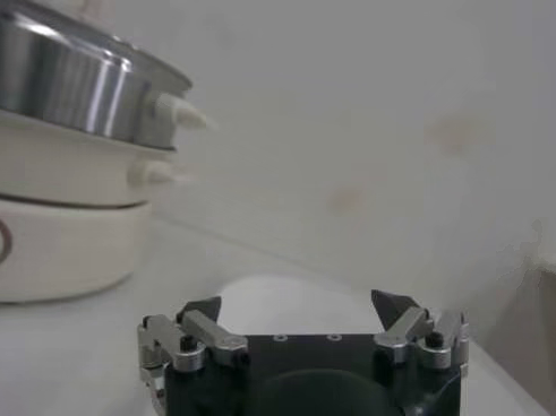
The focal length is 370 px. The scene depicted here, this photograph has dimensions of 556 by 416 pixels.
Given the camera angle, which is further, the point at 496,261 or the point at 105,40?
the point at 496,261

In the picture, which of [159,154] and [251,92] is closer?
[159,154]

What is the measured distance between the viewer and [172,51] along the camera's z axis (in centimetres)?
67.8

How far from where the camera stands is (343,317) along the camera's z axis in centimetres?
49.1

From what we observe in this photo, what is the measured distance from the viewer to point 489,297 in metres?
0.717

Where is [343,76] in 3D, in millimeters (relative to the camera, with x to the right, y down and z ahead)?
(117, -235, 668)

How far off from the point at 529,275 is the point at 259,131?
588 millimetres

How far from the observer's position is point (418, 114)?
67.7 cm

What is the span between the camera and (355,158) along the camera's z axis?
68.4cm

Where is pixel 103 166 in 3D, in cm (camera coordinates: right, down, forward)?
(-14.1, -3.3, 30.3)

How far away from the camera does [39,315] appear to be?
0.973 ft

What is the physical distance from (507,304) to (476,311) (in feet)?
0.209

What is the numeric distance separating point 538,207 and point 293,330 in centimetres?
57.7

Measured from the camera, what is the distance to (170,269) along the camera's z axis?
0.475 meters

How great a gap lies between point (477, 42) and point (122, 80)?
0.636 m

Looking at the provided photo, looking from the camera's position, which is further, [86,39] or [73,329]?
[73,329]

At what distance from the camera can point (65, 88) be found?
0.266 m

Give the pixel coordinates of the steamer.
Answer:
(31, 79)
